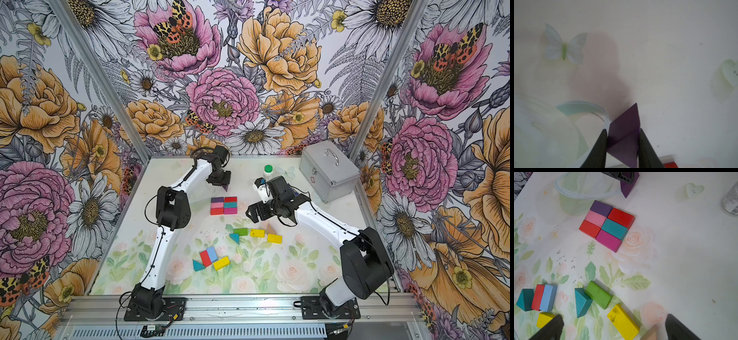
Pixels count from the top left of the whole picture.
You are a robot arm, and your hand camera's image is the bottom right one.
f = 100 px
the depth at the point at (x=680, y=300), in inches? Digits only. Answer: 7.9
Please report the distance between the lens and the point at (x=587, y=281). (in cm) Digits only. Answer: 24.5
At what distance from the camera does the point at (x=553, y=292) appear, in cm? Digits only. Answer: 24.7
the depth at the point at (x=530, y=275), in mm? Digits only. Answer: 286
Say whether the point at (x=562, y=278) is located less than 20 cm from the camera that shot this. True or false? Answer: False.
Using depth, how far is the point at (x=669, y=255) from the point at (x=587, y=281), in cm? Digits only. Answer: 19.2
